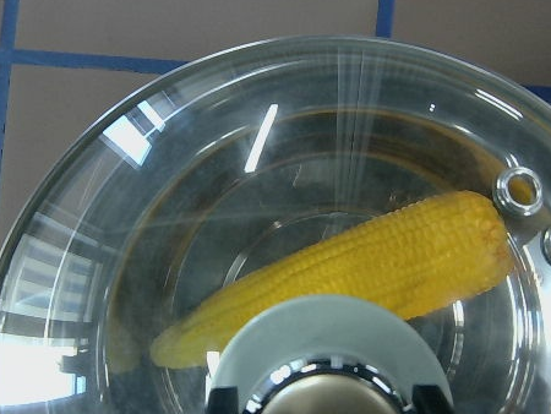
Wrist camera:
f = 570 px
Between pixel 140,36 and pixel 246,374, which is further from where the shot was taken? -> pixel 140,36
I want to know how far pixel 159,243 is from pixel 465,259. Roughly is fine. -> 14 cm
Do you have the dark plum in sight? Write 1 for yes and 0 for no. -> 0
